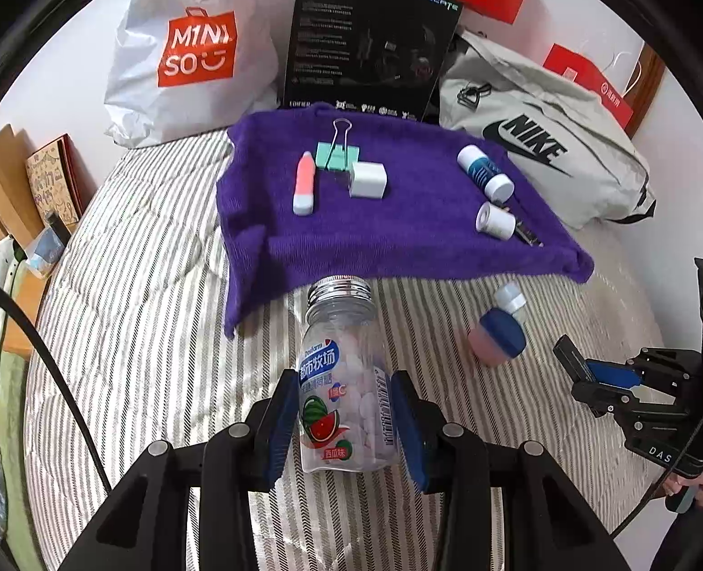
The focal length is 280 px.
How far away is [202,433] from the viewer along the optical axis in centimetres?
12.4

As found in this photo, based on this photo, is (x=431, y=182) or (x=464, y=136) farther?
(x=464, y=136)

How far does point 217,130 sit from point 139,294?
25.2 cm

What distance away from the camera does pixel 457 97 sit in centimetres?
32.6

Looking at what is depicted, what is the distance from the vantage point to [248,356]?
0.16 metres

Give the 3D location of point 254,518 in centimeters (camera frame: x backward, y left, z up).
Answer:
(-10.3, 5.2, -12.3)

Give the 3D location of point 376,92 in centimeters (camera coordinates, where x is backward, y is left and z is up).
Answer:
(-32.8, -3.7, 27.9)

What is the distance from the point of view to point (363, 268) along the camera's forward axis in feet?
0.60

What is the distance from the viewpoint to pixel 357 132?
0.30 metres

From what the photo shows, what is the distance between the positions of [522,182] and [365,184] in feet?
0.73

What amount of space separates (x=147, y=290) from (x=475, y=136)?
1.460 ft

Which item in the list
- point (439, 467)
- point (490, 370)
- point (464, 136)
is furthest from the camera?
point (464, 136)

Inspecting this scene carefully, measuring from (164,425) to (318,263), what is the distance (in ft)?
0.46

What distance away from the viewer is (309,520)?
0.11m

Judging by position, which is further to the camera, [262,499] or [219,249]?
[219,249]

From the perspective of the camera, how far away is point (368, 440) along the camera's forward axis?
0.259ft

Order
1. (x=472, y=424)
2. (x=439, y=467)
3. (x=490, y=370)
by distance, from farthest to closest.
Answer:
1. (x=490, y=370)
2. (x=472, y=424)
3. (x=439, y=467)

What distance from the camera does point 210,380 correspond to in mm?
143

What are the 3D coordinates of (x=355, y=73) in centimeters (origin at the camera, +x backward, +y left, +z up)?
(-30.0, -0.8, 29.3)

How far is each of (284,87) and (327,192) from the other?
21.3 centimetres

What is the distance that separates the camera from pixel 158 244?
189 mm

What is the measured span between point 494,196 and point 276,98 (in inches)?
12.41

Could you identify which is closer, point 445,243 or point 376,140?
point 445,243
